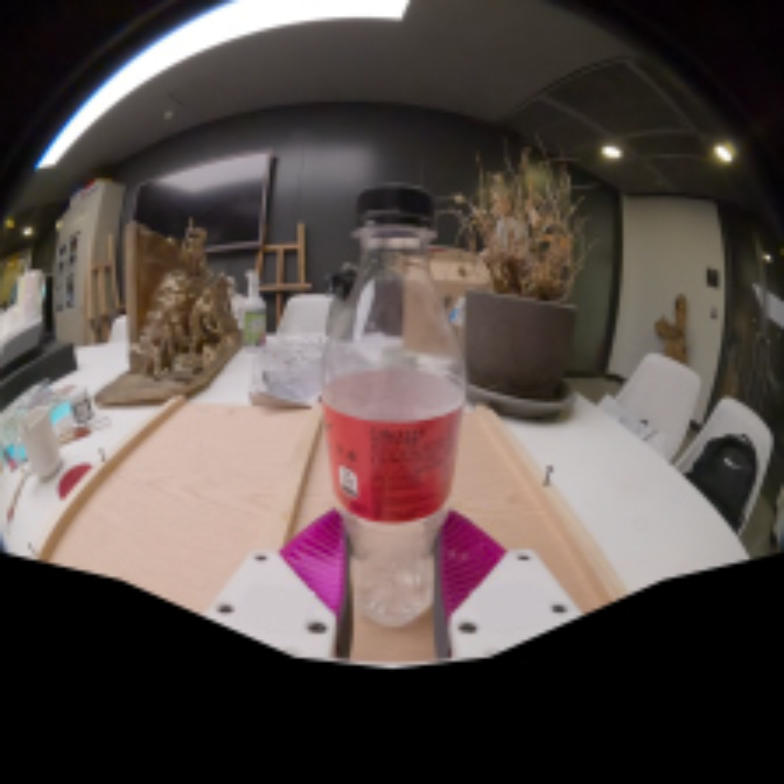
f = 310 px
the bottle at (393, 397) width across	4.3 centimeters
